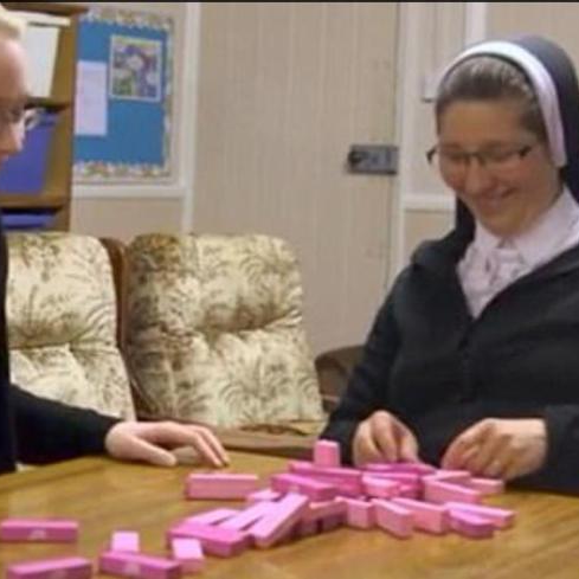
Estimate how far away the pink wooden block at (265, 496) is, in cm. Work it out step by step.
Edges: (245, 499), (285, 494)
Real size ≈ 4.7 cm
Apparent size = √((285 - 245)² + (499 - 494)²) = 40 px
Focal length ≈ 1670 px
Distance = focal length × real size / apparent size = 1670 × 4.7 / 40 = 196.2 cm
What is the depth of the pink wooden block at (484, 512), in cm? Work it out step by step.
Edges: (443, 505), (513, 520)
Real size ≈ 8.2 cm
Apparent size = √((513 - 443)² + (520 - 505)²) = 72 px
Distance = focal length × real size / apparent size = 1670 × 8.2 / 72 = 190.2 cm
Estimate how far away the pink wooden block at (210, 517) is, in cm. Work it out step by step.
Edges: (185, 523), (237, 509)
Real size ≈ 5.9 cm
Apparent size = √((237 - 185)² + (523 - 509)²) = 54 px
Distance = focal length × real size / apparent size = 1670 × 5.9 / 54 = 182.5 cm
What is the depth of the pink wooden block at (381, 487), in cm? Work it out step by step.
Edges: (361, 482), (400, 489)
Real size ≈ 4.8 cm
Apparent size = √((400 - 361)² + (489 - 482)²) = 40 px
Distance = focal length × real size / apparent size = 1670 × 4.8 / 40 = 200.4 cm
